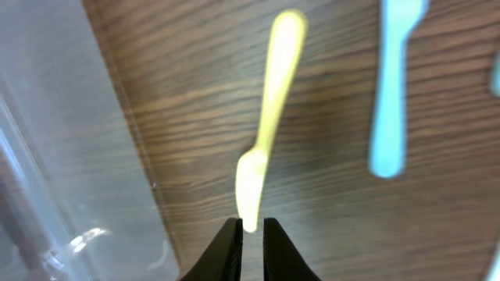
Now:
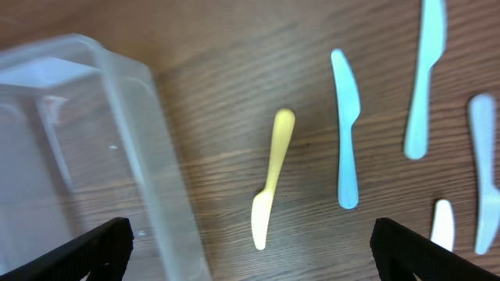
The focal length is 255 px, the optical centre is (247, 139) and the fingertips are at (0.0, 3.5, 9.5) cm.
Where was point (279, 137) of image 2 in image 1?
[278, 61]
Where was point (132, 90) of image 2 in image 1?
out of view
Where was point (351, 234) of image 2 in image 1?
[382, 214]
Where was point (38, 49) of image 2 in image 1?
out of view
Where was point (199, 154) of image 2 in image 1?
[154, 93]
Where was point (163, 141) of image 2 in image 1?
[99, 74]
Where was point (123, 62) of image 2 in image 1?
out of view
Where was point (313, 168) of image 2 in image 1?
[333, 115]
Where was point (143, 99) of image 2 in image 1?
out of view
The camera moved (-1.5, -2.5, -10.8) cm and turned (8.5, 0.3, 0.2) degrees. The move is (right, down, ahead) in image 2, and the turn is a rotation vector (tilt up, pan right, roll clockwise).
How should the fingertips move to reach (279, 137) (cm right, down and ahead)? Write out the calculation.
In image 1: (278, 61)
Lens distortion: small
Without the rotation = (278, 61) rotated by (-8.5, -0.3, -0.2) degrees = (275, 101)
Shift in y = 101 - 137 = -36 px
Pixels from centre = 101 - 139 = -38 px
Depth = (focal length · move down - pixels from centre · move ahead) / shift = (255 · (-2.5) - (-38) · (-10.8)) / (-36) = (-637.5 - 410.4) / (-36) = -1047.9 / (-36) = 29.1 cm
Right of the camera = (x - centre x) · depth / focal length = (279 - 247) · 29.1 / 255 = 3.7 cm
Down from the camera = (y - centre y) · depth / focal length = (137 - 139) · 29.1 / 255 = -0.2 cm
From the fingertips = (right, down, depth) - fingertips = (3.7, -0.2, 29.1) - (0.0, 3.5, 9.5) = (3.7, -3.7, 19.6) cm
Would closing now pinch that exact spot? no
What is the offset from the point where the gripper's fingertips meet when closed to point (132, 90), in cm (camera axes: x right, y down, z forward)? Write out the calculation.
In image 1: out of view, so can't triangulate
Depth ≈ 24.0 cm
Right of the camera ≈ -11.0 cm
Down from the camera ≈ -4.6 cm
From the fingertips = (right, down, depth) - fingertips = (-11.0, -4.6, 24.0) - (0.0, 3.5, 9.5) = (-11.0, -8.1, 14.5) cm
Would closing now pinch that exact spot? no
